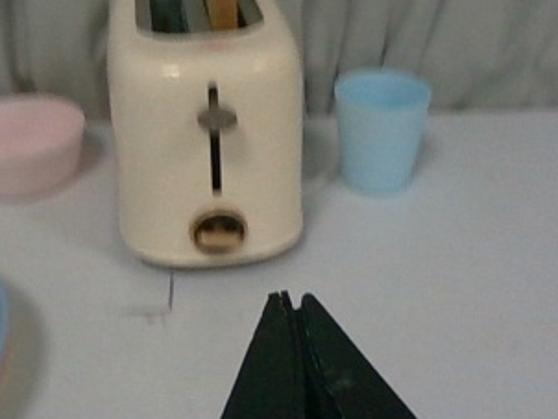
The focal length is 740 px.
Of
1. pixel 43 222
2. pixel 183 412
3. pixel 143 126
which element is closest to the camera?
pixel 183 412

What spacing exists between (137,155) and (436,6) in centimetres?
34.0

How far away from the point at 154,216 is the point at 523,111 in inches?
17.00

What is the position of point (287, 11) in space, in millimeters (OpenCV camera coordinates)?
(7, -172, 632)

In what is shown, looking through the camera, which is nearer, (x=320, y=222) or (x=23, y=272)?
(x=23, y=272)

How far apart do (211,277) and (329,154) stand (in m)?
0.204

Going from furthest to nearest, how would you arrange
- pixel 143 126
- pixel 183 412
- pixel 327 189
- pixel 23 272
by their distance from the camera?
pixel 327 189 → pixel 23 272 → pixel 143 126 → pixel 183 412

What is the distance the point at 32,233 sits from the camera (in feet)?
1.835

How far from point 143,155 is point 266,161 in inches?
3.18

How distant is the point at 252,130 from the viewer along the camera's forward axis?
466 mm

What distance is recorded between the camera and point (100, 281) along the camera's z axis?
51.4 cm

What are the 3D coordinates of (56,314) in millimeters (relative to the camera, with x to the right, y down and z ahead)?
(-148, 70, 483)

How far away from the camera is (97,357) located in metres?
0.452

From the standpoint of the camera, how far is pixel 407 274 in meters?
0.536

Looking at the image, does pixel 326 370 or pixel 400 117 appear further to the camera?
pixel 400 117

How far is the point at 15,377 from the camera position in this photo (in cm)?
43.7

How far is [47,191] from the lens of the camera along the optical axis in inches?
23.76

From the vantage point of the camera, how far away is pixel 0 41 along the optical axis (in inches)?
24.44

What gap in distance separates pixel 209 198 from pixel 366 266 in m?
0.132

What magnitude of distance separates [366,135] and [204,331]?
212 mm

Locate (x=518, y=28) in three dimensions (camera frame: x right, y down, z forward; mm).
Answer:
(222, -169, 697)

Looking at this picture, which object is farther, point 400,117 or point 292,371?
point 400,117

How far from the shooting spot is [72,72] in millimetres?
652
